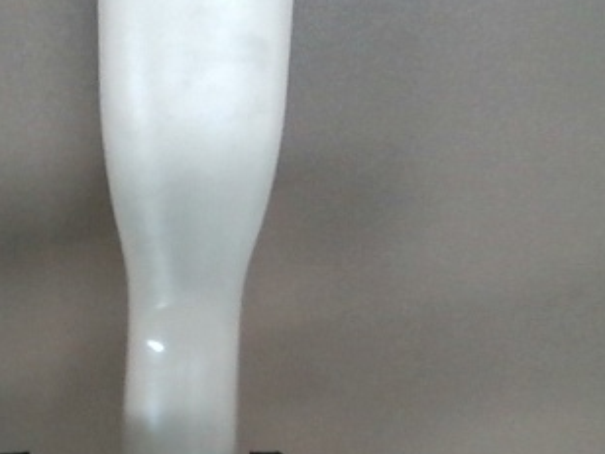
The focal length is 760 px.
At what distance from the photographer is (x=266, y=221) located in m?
0.20

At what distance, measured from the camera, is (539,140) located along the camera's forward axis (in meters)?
0.21

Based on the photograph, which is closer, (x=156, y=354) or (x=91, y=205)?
(x=156, y=354)

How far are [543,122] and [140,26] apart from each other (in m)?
0.11

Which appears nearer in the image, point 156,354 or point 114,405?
point 156,354

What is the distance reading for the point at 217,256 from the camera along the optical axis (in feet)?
0.50

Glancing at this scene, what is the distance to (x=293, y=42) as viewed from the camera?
7.54 inches

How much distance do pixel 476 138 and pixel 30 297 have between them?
125mm

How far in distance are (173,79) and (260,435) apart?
0.375 feet

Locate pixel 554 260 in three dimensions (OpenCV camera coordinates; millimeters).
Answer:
(67, 9, 216)

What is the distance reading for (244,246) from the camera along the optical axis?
15.8 centimetres

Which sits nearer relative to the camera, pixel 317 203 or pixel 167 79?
pixel 167 79

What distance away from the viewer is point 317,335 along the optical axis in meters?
0.21

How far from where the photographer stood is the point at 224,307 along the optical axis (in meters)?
0.16

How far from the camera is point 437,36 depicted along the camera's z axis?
0.647 feet

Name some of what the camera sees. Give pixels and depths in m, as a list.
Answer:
- brush handle (195, 134): 0.146 m

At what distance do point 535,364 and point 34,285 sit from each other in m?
0.14

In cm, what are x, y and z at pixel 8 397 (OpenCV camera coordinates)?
(-8.2, 4.8, 20.3)
